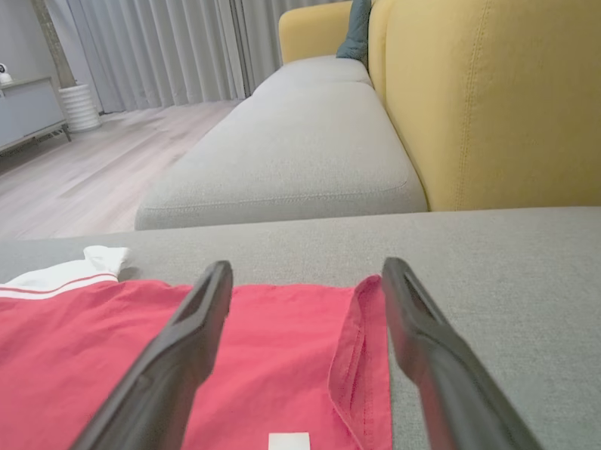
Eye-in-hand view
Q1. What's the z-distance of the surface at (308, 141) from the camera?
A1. 84.0 cm

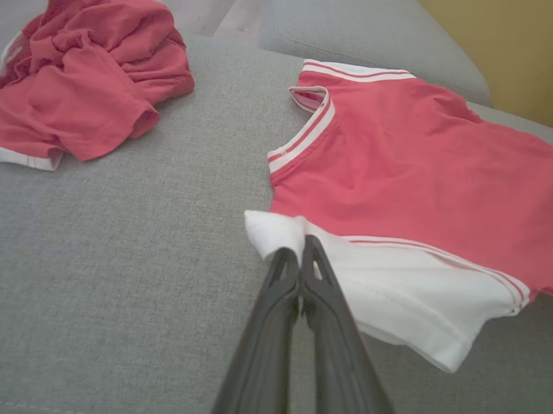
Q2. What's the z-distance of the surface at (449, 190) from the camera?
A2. 25.9 cm

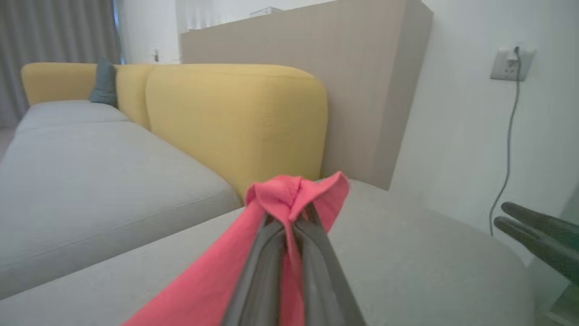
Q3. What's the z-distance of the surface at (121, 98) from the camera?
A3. 174.5 cm

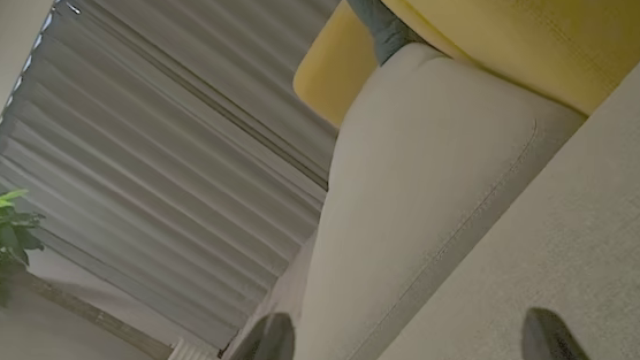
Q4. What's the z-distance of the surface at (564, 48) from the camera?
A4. 55.4 cm

